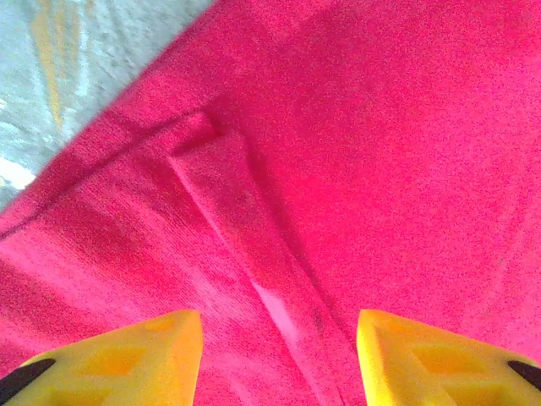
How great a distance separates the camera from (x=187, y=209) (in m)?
0.106

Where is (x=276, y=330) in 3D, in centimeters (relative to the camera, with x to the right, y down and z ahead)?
(0.1, 5.4, 14.2)

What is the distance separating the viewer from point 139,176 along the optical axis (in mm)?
97

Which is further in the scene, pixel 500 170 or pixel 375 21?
pixel 500 170

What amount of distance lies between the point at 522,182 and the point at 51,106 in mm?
180

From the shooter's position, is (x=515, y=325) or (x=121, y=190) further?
(x=515, y=325)

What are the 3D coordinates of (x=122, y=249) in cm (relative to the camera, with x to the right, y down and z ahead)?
(-4.8, 1.4, 10.5)

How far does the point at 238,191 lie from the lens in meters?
0.108

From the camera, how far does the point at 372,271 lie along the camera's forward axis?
14.5cm

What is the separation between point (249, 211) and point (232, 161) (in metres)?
0.019

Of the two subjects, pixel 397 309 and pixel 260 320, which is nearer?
pixel 260 320

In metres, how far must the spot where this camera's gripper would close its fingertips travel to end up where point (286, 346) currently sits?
0.061

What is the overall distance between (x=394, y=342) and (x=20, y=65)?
10.7 centimetres

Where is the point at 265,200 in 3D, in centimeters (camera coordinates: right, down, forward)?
(-0.3, -0.1, 11.4)

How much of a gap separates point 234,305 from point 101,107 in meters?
0.084

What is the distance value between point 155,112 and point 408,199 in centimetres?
9.8

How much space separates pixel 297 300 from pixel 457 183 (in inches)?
3.20

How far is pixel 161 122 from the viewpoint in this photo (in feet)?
0.307

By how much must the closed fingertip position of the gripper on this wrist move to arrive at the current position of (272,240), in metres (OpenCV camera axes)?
(-0.002, -0.022, 0.027)

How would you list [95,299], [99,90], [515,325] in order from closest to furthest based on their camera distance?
[99,90] < [95,299] < [515,325]

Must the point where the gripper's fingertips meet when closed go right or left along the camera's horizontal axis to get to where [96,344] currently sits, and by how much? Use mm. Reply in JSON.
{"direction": "left", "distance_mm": 39}

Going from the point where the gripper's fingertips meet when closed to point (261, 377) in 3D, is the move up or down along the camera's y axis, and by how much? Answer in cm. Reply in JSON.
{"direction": "down", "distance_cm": 4.7}

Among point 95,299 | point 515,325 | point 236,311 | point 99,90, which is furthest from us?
point 515,325

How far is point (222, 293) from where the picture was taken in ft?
0.412

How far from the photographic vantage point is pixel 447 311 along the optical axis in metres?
0.175

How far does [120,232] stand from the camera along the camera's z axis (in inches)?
4.02

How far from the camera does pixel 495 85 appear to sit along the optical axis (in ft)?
0.391
